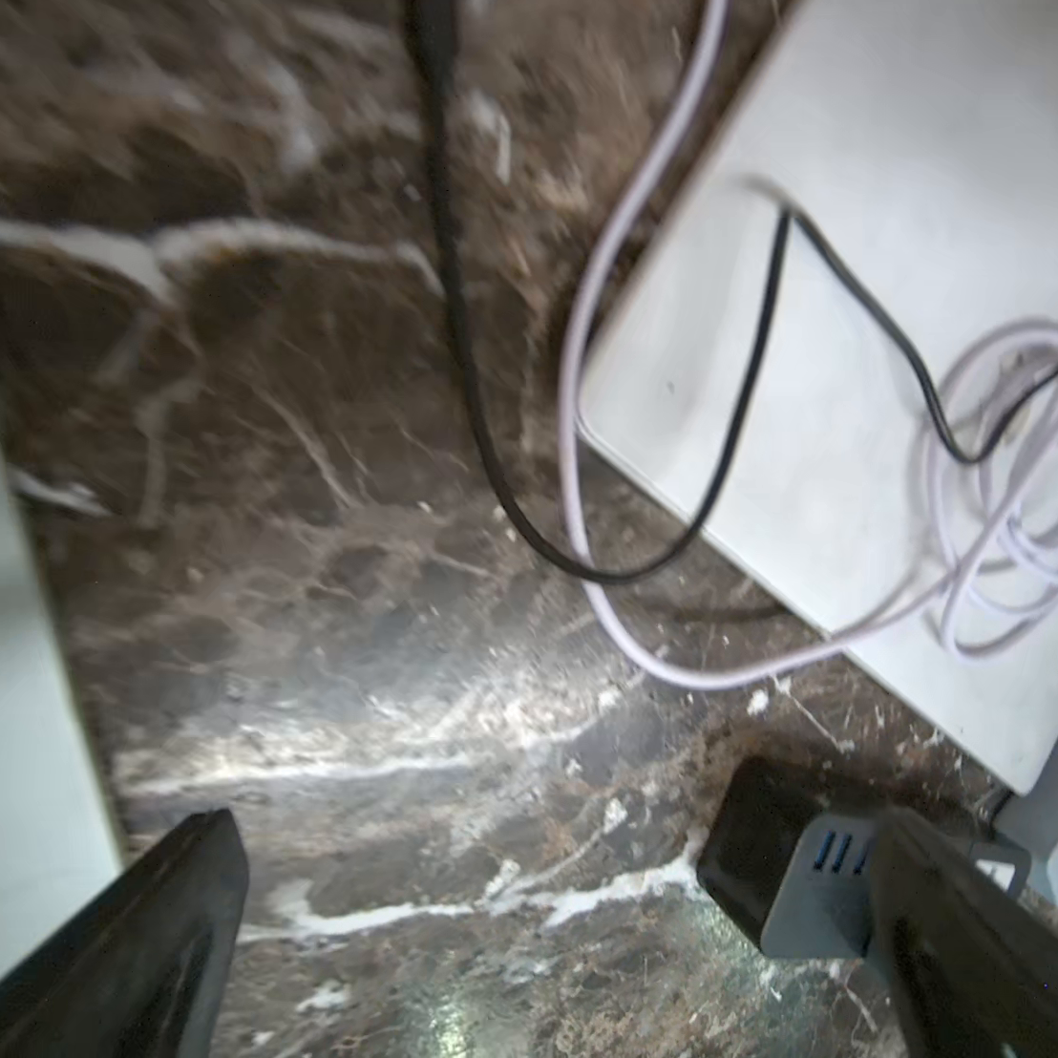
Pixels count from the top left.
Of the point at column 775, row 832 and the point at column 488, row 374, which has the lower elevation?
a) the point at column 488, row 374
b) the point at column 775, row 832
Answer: a)
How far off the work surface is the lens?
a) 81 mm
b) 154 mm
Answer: b)
